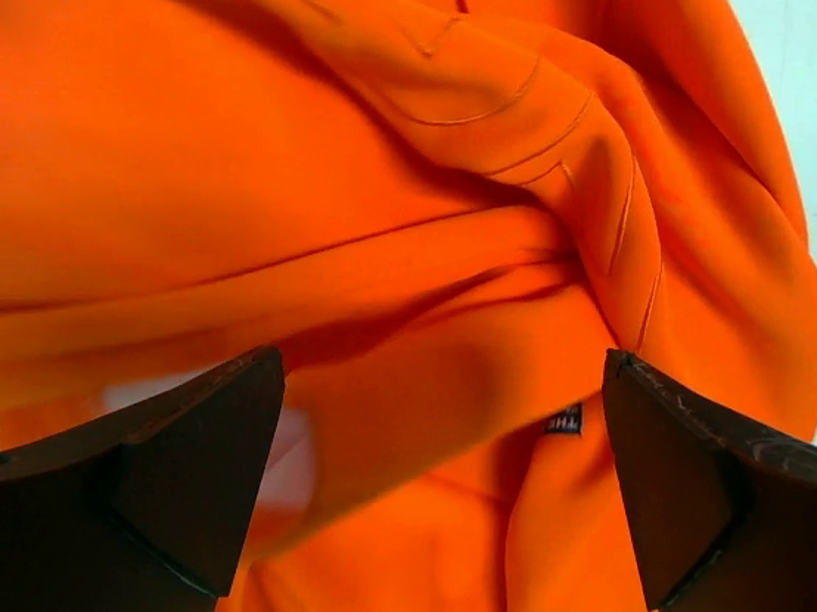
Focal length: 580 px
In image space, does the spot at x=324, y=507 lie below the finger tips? Yes.
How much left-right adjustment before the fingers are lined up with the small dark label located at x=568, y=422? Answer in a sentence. For the fingers to line up with the small dark label located at x=568, y=422, the hand should shift 0.06 metres right.
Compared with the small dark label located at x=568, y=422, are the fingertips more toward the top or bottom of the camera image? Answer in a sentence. The fingertips are closer to the top edge than the small dark label located at x=568, y=422.
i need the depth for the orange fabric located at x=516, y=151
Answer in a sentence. In camera coordinates, the orange fabric located at x=516, y=151 has a depth of 0.20 metres.
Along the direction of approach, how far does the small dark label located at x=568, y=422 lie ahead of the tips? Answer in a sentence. Looking down the gripper's axis, the fingertips are behind the small dark label located at x=568, y=422 by 0.05 metres.
